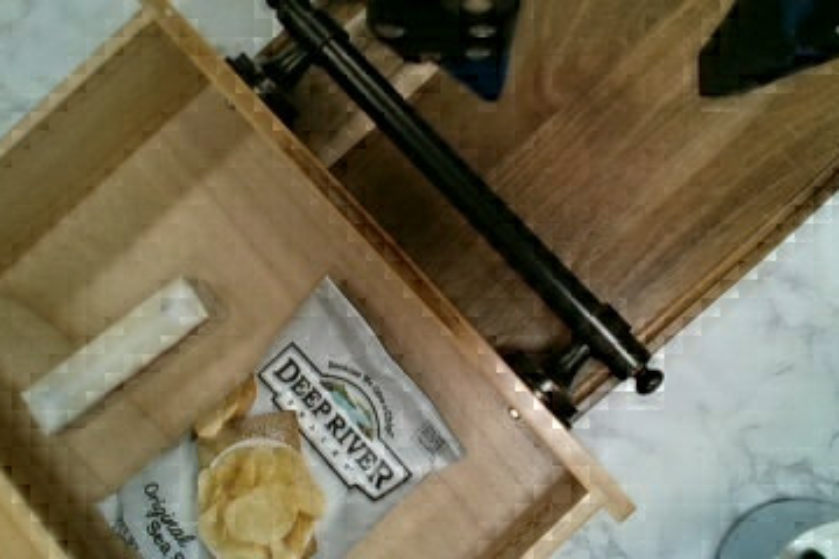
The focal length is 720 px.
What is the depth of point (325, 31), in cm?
38.9
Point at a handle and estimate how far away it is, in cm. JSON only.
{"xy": [481, 210], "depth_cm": 38.2}
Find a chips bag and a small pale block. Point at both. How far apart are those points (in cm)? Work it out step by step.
Chips bag: pixel (306, 443), depth ≈ 39.8 cm
Small pale block: pixel (120, 362), depth ≈ 41.2 cm
Difference across the image ≈ 11.7 cm
Depth difference = 41.2 - 39.8 = 1.4 cm
Total distance = √(difference across the image² + depth difference²) = √(11.7² + 1.4²) = 11.8 cm
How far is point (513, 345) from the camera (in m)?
0.443
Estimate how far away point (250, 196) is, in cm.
45.2
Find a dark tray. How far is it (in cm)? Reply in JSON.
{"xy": [656, 175], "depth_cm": 44.7}
